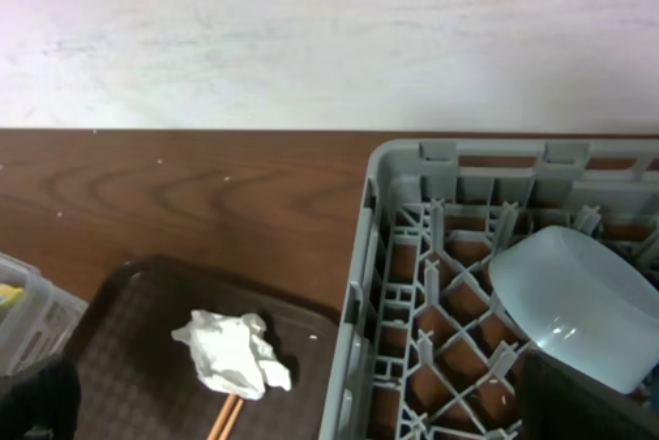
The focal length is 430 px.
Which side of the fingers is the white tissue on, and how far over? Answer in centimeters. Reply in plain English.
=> 6.5 cm left to line up with the white tissue.
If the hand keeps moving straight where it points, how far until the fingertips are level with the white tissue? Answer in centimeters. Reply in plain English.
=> Approximately 23.9 cm.
